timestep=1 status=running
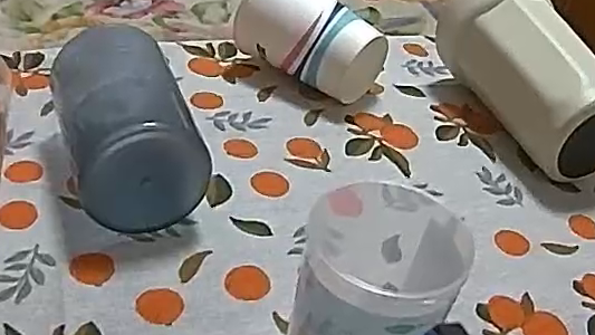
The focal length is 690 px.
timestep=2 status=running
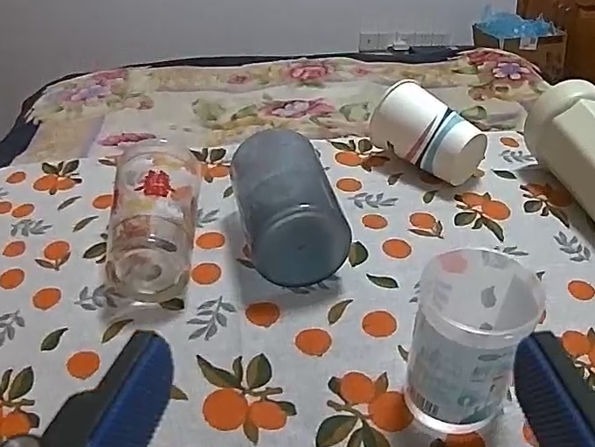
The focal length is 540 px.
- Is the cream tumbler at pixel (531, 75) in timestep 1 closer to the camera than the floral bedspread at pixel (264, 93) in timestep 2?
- yep
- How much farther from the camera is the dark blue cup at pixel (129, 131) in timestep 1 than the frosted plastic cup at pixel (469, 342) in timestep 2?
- 3.4 in
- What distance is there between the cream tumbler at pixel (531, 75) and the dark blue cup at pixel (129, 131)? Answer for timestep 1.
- 9.5 in
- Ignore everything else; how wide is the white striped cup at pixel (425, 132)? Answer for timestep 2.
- 2.3 in
